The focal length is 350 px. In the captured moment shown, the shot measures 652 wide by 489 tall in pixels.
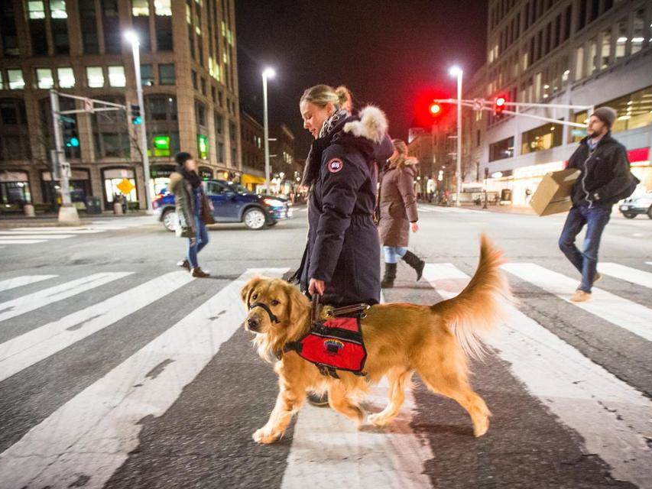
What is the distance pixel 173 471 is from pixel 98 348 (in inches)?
82.9

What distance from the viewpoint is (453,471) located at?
172 cm

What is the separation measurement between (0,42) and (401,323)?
5380 centimetres

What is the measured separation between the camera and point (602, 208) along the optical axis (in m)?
4.01

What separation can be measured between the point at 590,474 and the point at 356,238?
1645 millimetres

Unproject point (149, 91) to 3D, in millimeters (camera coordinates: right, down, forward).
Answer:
(-17935, -15618, 35941)

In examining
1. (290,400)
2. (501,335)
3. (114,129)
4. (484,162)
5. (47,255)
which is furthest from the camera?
(484,162)

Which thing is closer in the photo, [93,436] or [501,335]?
[93,436]

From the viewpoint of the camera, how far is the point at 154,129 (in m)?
36.5

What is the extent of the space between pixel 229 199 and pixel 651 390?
1306 cm

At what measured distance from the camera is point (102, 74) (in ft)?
120

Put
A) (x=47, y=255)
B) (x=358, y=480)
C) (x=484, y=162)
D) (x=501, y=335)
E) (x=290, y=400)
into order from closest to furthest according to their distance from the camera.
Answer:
(x=358, y=480) → (x=290, y=400) → (x=501, y=335) → (x=47, y=255) → (x=484, y=162)

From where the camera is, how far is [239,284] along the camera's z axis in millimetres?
5545

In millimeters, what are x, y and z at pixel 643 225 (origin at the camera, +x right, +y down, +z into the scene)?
(12097, -715, 12836)

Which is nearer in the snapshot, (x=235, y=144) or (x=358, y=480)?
(x=358, y=480)

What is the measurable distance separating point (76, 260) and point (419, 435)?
8.75m

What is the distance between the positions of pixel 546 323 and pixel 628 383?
3.96ft

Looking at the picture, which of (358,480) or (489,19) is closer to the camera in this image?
(358,480)

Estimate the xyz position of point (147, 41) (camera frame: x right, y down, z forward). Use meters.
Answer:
(-18.04, -20.62, 35.85)

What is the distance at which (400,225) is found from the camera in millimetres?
5035

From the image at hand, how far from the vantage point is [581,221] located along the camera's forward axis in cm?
431

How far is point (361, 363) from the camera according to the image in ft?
6.20

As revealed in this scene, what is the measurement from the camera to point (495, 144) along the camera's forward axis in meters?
45.7
